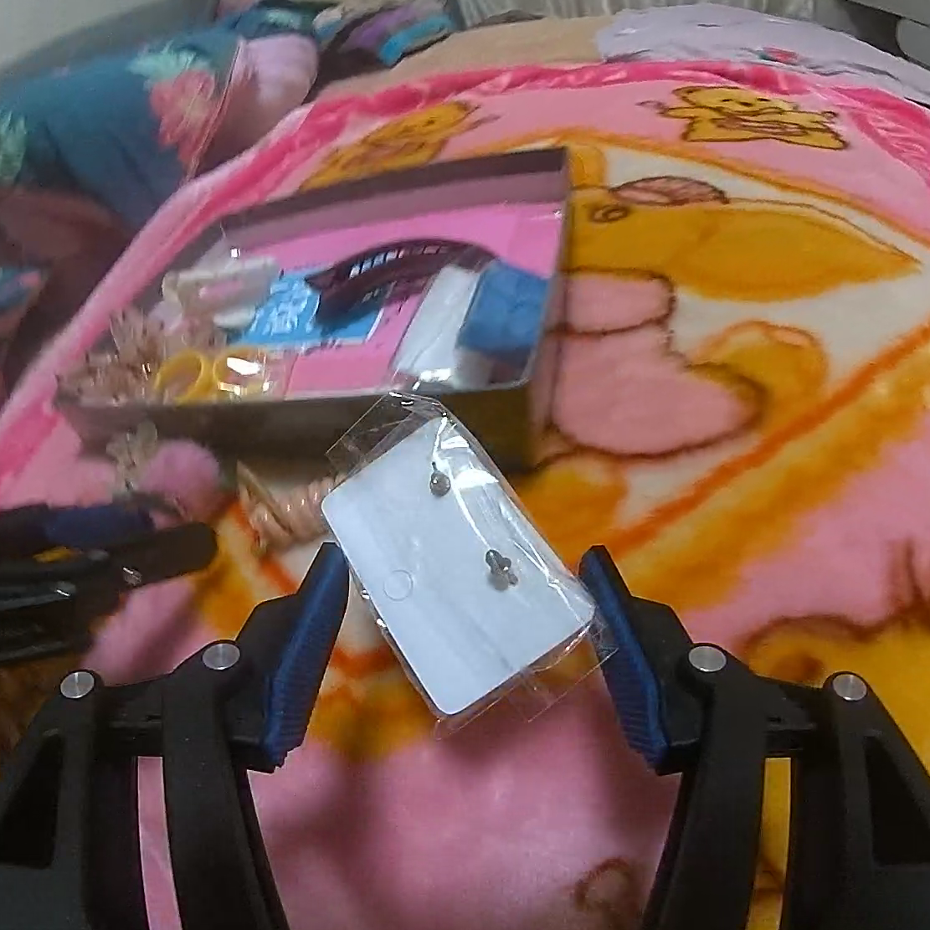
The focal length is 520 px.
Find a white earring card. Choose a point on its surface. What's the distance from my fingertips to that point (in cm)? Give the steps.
Where the fingertips would meet: at (467, 571), depth ≈ 12.9 cm
White earring card: at (479, 610), depth ≈ 10.7 cm
Ahead = object depth - fingertip depth = 10.7 - 12.9 = -2.2 cm
Right of the fingertips ≈ 0.2 cm
Down from the fingertips ≈ 0.3 cm
Total distance = sqrt(ahead^2 + right^2 + down^2) = sqrt((-2.2)^2 + 0.2^2 + 0.3^2) = 2.2 cm
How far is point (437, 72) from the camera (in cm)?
83.2
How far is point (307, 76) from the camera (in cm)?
85.7
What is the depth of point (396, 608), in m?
0.112
